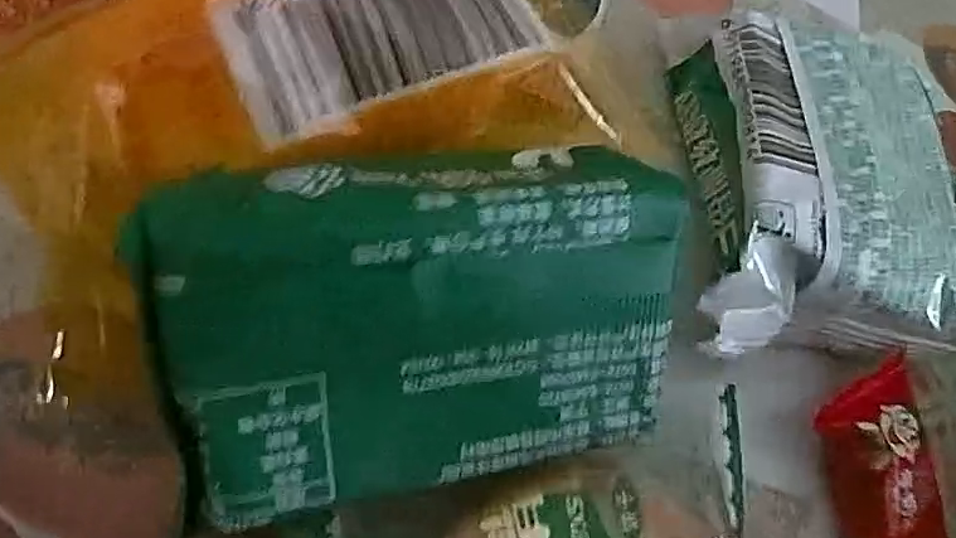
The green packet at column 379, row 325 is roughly 4.3 cm across.
